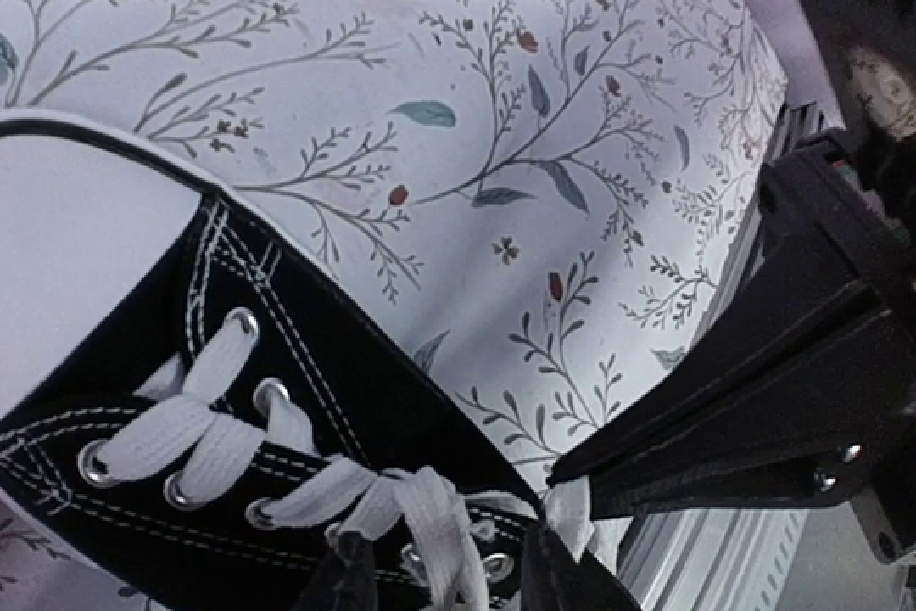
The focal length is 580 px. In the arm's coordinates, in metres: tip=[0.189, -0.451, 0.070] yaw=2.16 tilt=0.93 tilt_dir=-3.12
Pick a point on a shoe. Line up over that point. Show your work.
Shoe: pixel (156, 379)
Spot straight below the gripper: (433, 550)
Gap right in the picture ~ -0.047 m
Gap up in the picture ~ 0.030 m
Picture right, in the arm's axes = (cos(yaw), sin(yaw)) = (cos(2.16), sin(2.16)) = (-0.556, 0.831)
Picture up, in the arm's axes = (-sin(yaw), cos(yaw)) = (-0.831, -0.556)
Move = gap right * picture right + gap up * picture up = -0.047 * (-0.556, 0.831) + 0.030 * (-0.831, -0.556) = (0.001, -0.056) m
Goal = tip + move = (0.189, -0.451) + (0.001, -0.056) = (0.190, -0.507) m
Distance to move = sqrt(0.001**2 + (-0.056)**2) = 0.056 m
Lined up before the move (within 0.02 m)? 0.056 >= 0.02, so no
